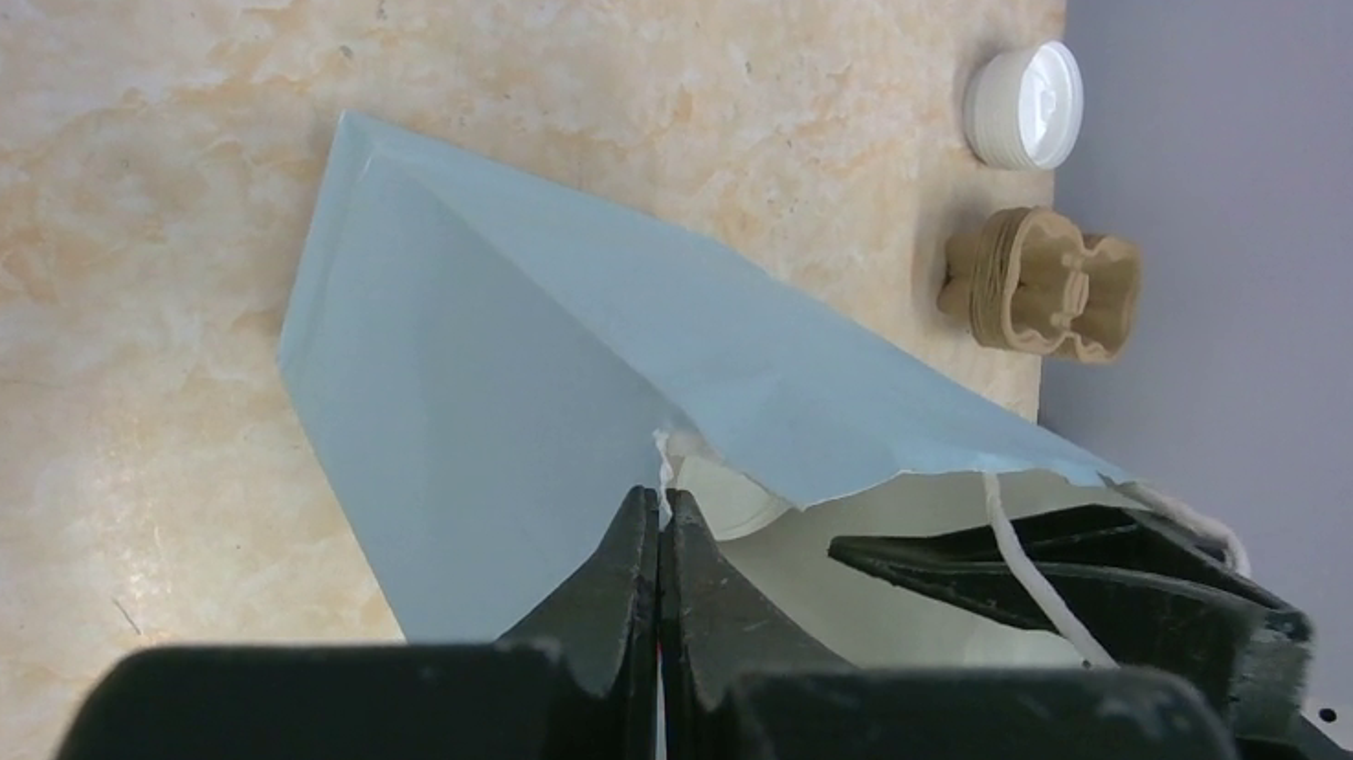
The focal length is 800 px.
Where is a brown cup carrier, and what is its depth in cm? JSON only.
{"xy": [1039, 290], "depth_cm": 61.3}
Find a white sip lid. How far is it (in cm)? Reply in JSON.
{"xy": [1023, 103], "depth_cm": 59.0}
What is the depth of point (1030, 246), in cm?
60.2
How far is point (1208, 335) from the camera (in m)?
0.702
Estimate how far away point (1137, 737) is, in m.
0.031
